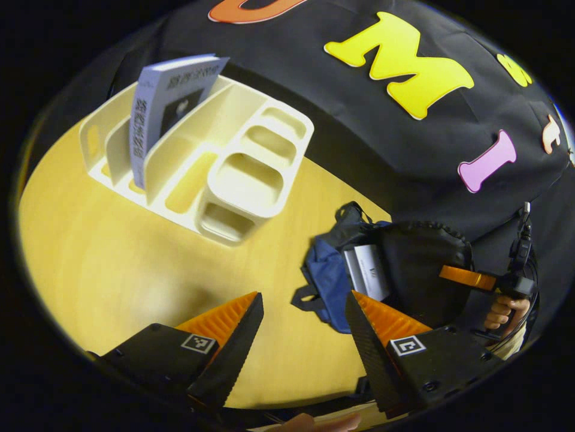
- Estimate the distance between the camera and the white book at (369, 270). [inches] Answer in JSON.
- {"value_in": 16.4}
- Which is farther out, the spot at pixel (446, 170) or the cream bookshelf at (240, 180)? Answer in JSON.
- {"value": "spot at pixel (446, 170)"}
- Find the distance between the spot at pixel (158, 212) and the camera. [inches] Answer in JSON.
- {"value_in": 10.9}
